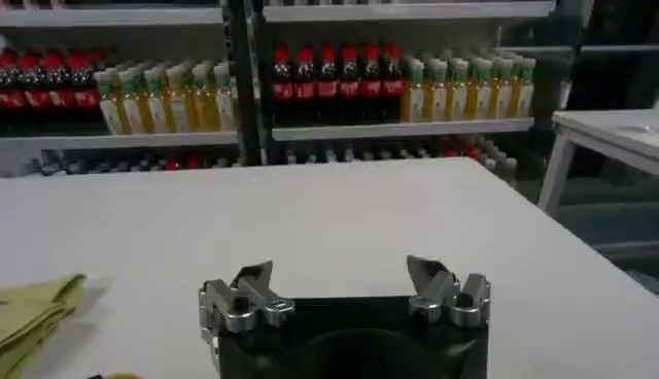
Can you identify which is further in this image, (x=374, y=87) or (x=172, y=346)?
(x=374, y=87)

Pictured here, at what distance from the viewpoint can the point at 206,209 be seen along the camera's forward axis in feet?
1.649

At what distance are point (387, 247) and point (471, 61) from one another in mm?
942

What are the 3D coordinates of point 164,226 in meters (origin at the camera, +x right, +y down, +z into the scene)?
(-0.230, 0.041, 0.461)

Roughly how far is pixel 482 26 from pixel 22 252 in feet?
5.063

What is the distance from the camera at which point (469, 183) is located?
1.889 ft

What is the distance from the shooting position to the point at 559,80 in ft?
3.398

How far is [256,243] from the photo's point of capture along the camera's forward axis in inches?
16.66

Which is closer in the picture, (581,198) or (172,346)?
(172,346)

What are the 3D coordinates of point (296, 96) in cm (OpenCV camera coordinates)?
(-12.2, -32.2, 110.3)

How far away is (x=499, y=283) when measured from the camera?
35.2cm

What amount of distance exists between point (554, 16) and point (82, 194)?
132.7 cm

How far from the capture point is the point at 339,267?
379 millimetres

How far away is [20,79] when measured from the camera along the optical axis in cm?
102.6

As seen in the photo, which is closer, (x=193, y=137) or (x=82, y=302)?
(x=82, y=302)

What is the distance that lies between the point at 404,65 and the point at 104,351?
3.624 ft

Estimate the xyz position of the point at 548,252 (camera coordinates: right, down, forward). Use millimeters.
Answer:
(253, 67, 398)

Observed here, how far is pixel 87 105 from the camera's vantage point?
1.063 meters

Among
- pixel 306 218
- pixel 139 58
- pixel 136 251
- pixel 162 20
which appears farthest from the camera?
pixel 139 58

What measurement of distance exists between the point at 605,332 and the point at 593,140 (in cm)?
79.9

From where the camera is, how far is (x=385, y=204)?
0.514 meters

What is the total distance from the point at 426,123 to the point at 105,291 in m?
1.024

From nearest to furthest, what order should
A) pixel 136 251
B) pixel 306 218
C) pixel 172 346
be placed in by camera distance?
1. pixel 172 346
2. pixel 136 251
3. pixel 306 218
